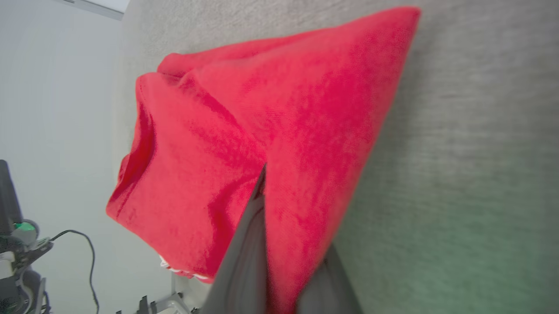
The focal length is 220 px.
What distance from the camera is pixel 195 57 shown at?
0.544 ft

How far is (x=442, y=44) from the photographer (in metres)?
0.07

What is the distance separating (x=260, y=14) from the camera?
13.1 centimetres

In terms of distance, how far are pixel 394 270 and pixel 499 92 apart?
0.250 feet

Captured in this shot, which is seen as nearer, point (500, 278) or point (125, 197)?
point (500, 278)

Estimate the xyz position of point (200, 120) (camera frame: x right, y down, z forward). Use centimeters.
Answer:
(-5.2, -2.3, 14.2)

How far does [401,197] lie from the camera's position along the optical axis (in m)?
0.08

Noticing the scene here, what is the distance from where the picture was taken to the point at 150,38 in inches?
11.00

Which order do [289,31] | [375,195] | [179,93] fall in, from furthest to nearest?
[179,93]
[289,31]
[375,195]

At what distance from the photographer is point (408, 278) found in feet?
0.28

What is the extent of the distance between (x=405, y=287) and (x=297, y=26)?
0.436 feet

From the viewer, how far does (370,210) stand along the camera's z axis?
0.09 m

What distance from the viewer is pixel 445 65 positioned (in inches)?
2.83

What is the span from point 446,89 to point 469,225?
4.8cm

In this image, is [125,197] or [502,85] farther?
[125,197]

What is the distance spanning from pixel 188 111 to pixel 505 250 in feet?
0.56

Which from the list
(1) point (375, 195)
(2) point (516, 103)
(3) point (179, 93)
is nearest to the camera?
(2) point (516, 103)

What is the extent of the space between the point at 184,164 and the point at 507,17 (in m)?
0.18

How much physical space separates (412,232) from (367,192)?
22 millimetres

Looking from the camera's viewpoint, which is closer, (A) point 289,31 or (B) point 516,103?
(B) point 516,103

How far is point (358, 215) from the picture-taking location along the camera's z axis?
9.7cm

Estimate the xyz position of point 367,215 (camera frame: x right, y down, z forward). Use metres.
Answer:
(0.039, 0.027, 0.094)

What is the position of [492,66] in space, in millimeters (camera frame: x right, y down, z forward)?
(67, -28, 64)
